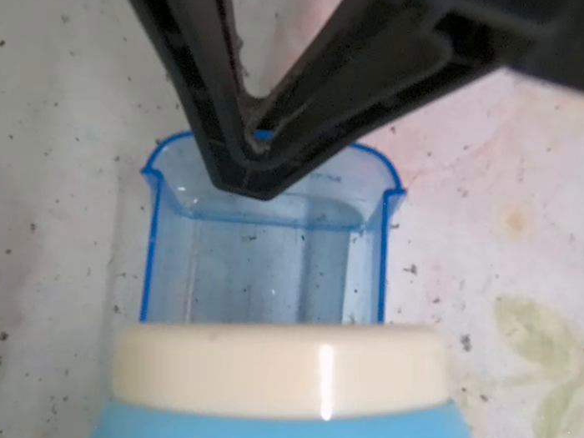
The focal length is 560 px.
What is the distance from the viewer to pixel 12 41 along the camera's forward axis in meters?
0.161

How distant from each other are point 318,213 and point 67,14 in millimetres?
88

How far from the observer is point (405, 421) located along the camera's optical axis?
0.067 meters

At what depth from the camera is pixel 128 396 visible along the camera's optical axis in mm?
67

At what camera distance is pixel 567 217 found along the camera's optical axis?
0.151m

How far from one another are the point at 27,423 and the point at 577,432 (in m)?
0.141

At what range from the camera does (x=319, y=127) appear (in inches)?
4.20

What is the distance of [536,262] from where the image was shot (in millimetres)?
148

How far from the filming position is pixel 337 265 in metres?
0.148

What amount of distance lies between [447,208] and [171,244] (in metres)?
0.074

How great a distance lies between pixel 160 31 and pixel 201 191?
67 millimetres

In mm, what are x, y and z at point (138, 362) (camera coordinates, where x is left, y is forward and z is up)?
(19, 68, -17)

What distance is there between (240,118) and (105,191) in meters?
0.056

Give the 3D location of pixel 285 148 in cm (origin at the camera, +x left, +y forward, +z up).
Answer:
(0.1, 11.7, 1.3)

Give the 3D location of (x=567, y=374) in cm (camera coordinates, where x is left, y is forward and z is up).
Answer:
(-7.0, 14.2, -3.8)

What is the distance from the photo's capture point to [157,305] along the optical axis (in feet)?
0.478

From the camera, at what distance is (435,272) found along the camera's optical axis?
14.8cm

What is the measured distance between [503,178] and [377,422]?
0.105 meters
